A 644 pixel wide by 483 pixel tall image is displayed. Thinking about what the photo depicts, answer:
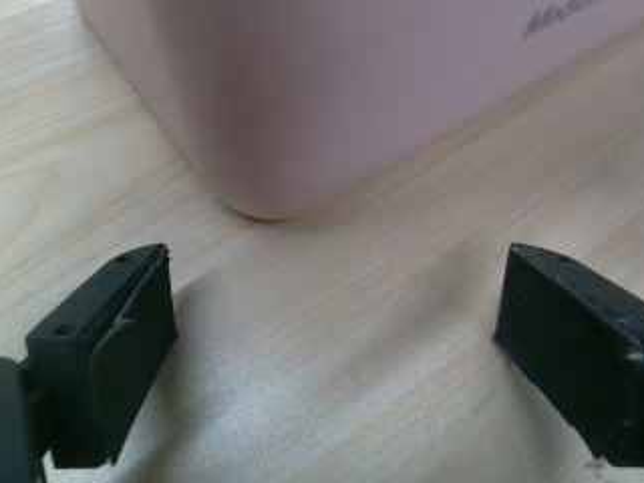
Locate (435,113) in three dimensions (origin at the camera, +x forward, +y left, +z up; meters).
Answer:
(0.115, -0.029, 0.033)

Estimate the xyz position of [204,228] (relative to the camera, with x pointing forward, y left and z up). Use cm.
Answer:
(11.5, 3.2, 0.4)

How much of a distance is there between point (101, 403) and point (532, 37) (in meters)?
0.126

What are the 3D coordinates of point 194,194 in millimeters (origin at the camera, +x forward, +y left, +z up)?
(120, 36, 13)

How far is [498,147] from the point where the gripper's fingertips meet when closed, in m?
0.065

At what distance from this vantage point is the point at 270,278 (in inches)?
4.30

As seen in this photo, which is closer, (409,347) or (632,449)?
(632,449)

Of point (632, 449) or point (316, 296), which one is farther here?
point (316, 296)

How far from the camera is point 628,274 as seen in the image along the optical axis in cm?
11.6

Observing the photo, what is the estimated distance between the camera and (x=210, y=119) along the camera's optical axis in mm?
83

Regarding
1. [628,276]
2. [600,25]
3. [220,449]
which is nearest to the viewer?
[220,449]

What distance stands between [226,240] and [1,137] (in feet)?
0.263

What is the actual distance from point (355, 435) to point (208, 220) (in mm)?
65

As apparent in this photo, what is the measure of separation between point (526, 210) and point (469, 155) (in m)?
0.023

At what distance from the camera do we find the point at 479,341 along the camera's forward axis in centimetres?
10.5

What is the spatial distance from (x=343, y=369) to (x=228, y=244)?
0.141 ft

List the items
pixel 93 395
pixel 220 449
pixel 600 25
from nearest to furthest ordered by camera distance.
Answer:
pixel 93 395 < pixel 220 449 < pixel 600 25

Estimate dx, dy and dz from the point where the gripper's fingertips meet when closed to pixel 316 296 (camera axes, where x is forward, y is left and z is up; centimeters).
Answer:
(-0.6, 0.4, -0.6)

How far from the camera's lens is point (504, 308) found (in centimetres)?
9.3

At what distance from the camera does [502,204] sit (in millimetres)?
124

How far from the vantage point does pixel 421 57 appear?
86 millimetres

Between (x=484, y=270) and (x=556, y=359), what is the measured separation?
0.041 metres

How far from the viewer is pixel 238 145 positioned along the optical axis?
87mm

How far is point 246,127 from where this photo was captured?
0.270 ft

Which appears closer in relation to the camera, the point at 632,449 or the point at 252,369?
the point at 632,449

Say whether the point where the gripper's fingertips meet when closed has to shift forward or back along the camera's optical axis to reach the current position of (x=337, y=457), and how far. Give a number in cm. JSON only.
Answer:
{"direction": "back", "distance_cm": 2.3}

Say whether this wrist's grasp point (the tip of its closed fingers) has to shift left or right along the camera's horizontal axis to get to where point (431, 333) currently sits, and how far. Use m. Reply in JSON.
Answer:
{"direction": "right", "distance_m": 0.024}
